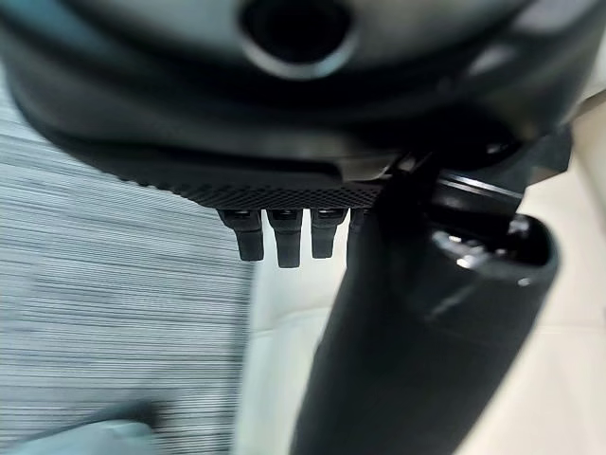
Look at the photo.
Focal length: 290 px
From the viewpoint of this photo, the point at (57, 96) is 4.9 centimetres away.
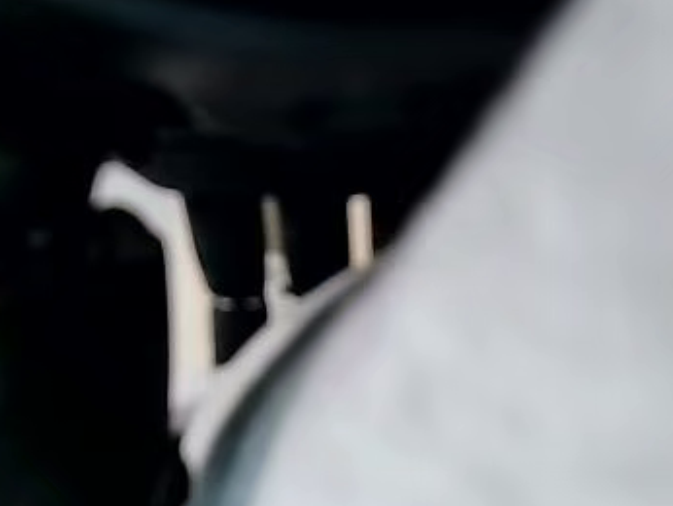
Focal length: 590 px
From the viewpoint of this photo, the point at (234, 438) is 7.8 centimetres away.
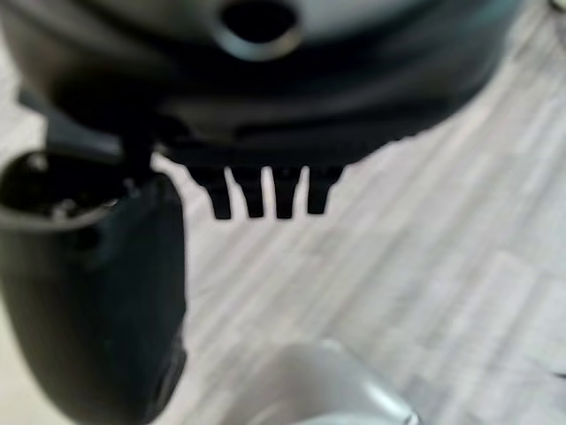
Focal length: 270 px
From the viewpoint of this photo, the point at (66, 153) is 6.9 centimetres away.
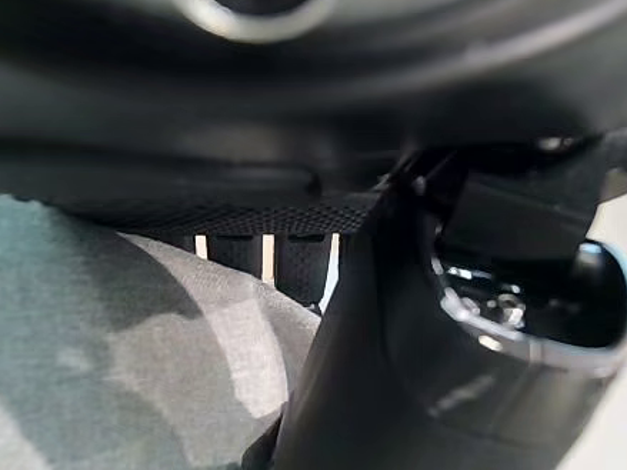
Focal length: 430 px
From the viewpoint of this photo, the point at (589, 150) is 7.1 centimetres away.
